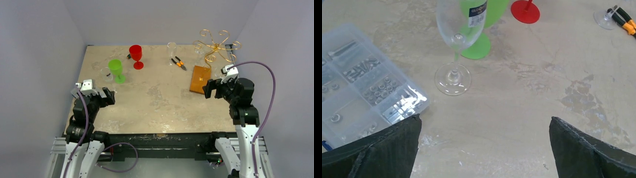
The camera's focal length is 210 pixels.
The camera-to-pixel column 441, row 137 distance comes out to 35.6 cm.
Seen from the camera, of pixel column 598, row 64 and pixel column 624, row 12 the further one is pixel column 624, row 12.
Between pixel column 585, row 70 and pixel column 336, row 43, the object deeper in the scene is pixel column 585, row 70.
